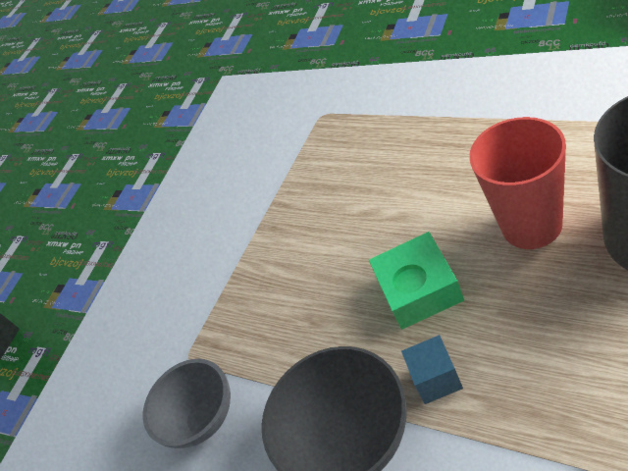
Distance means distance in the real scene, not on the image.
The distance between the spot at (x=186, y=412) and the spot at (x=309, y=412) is 13.7 cm.
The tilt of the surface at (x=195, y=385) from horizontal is 49°.
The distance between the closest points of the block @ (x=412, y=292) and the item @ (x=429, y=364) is 4.6 cm.
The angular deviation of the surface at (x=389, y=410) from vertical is 48°.
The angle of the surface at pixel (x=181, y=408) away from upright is 47°.
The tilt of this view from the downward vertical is 45°.
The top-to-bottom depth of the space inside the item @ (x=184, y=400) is 3.7 cm.
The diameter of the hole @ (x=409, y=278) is 3.4 cm.
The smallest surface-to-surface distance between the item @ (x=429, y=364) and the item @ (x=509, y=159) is 12.9 cm.
